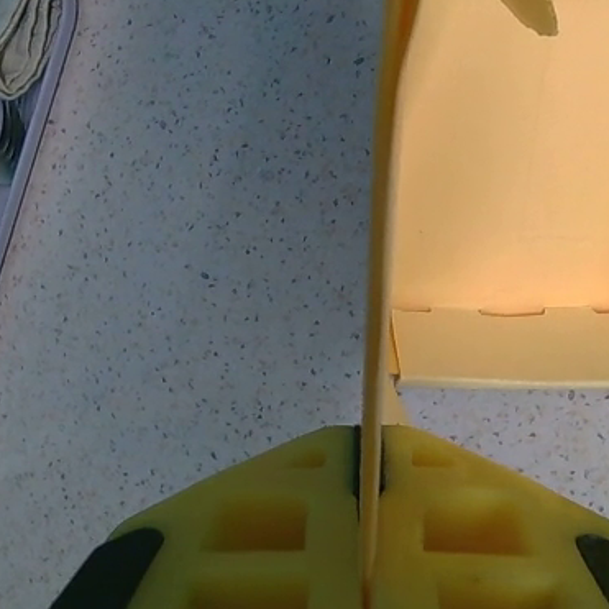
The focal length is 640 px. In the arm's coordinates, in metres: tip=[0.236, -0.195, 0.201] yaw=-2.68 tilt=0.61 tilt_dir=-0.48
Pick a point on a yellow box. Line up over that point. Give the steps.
Yellow box: at (558, 191)
Going straight down, the gripper lands at: (527, 328)
Offset right in the image ≈ 0.010 m
Offset up in the image ≈ 0.049 m
Image right, in the arm's axes = (cos(yaw), sin(yaw)) = (cos(-2.68), sin(-2.68)) = (-0.895, -0.445)
Image up, in the arm's axes = (-sin(yaw), cos(yaw)) = (0.445, -0.895)
Move = offset right × image right + offset up × image up = 0.010 × (-0.895, -0.445) + 0.049 × (0.445, -0.895) = (0.013, -0.048) m
Goal = tip + move = (0.236, -0.195) + (0.013, -0.048) = (0.249, -0.243) m
Length of the move = √(0.013² + (-0.048)²) = 0.050 m
Lined up already (within 0.02 m)? 0.050 ≥ 0.02, so no
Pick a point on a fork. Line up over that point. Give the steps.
Fork: at (0, 166)
Going straight down, the gripper lands at: (527, 328)
Offset right in the image ≈ -0.315 m
Offset up in the image ≈ 0.073 m
Image right, in the arm's axes = (cos(yaw), sin(yaw)) = (cos(-2.68), sin(-2.68)) = (-0.895, -0.445)
Image up, in the arm's axes = (-sin(yaw), cos(yaw)) = (0.445, -0.895)
Move = offset right × image right + offset up × image up = -0.315 × (-0.895, -0.445) + 0.073 × (0.445, -0.895) = (0.314, 0.075) m
Goal = tip + move = (0.236, -0.195) + (0.314, 0.075) = (0.550, -0.120) m
Length of the move = √(0.314² + 0.075²) = 0.323 m
Lined up already (within 0.02 m)? 0.323 ≥ 0.02, so no
